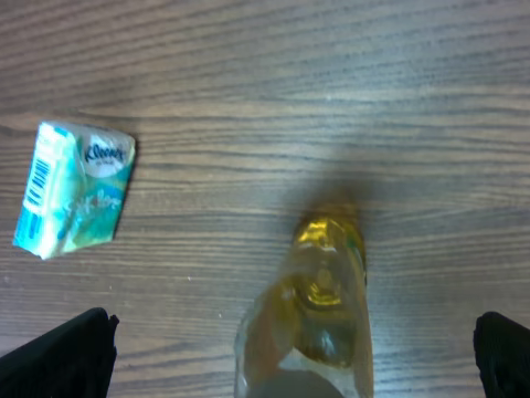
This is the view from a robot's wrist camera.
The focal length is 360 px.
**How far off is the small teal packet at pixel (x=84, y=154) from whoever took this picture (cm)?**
19.6

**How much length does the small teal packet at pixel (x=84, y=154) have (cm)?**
7.7

